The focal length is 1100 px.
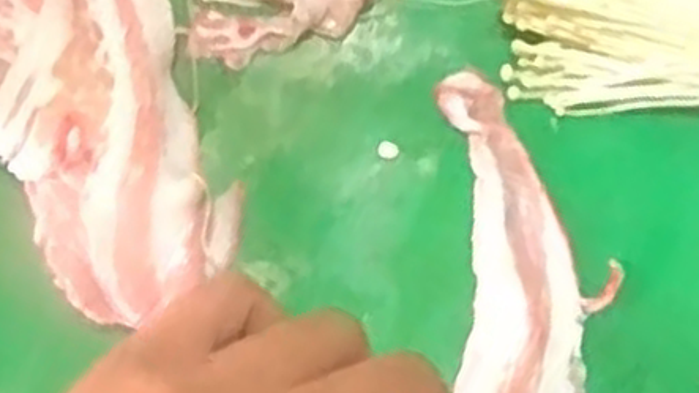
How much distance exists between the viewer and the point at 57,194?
35.5 cm

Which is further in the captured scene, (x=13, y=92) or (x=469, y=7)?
(x=469, y=7)

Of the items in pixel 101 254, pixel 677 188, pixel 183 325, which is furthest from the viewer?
pixel 677 188

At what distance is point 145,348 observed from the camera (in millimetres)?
281

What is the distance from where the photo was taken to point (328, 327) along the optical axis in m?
0.293

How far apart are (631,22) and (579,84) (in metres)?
0.028

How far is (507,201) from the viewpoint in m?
0.378

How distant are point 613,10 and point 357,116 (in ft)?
0.323

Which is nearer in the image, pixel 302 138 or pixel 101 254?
pixel 101 254

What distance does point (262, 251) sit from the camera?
1.196 feet

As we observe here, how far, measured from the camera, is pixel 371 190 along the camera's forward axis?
380 mm

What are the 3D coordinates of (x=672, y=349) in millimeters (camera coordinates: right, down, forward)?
(100, 47, 355)

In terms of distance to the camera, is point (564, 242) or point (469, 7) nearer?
point (564, 242)

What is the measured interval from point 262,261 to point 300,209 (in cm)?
2.4

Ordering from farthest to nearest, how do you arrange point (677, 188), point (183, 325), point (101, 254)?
point (677, 188) → point (101, 254) → point (183, 325)

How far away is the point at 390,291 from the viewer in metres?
0.361

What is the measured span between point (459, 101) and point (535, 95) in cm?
2.8

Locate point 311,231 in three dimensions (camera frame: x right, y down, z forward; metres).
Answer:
(-0.013, 0.012, 0.371)

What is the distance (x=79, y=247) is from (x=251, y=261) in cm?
5.6

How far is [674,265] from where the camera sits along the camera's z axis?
37.1cm

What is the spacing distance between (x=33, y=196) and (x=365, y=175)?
113mm

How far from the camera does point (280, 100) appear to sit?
0.398m

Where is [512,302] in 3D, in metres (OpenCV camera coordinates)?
(0.051, 0.033, 0.358)
